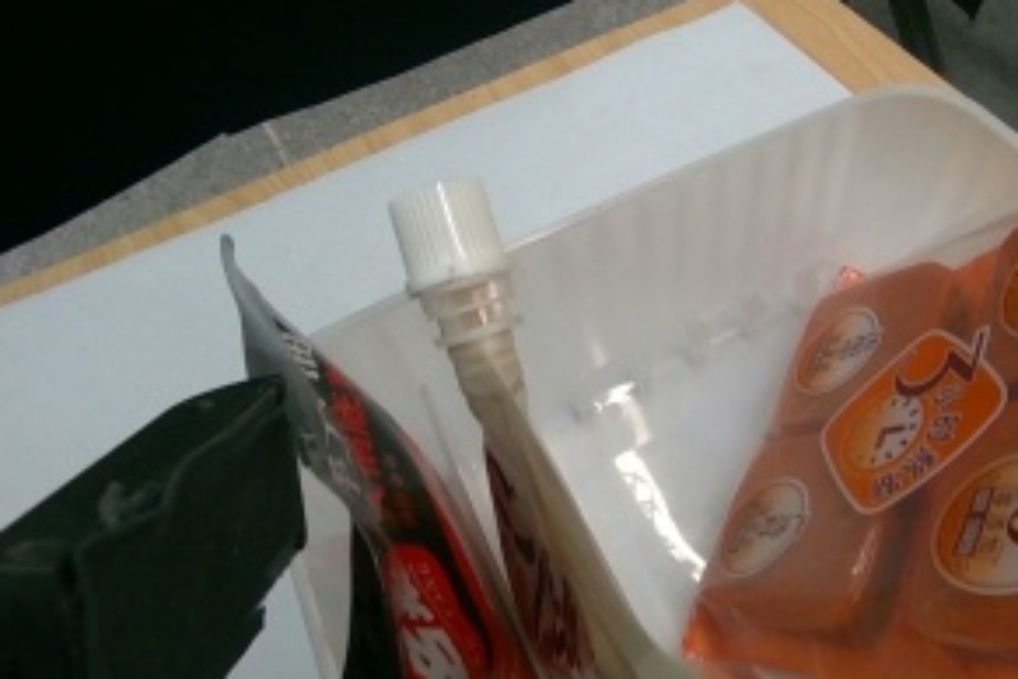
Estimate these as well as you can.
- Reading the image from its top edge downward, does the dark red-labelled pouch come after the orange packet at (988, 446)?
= yes
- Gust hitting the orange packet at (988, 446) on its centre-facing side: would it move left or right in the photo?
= right
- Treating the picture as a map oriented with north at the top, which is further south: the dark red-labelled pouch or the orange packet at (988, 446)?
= the dark red-labelled pouch
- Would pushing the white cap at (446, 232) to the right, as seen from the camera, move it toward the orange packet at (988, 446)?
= yes
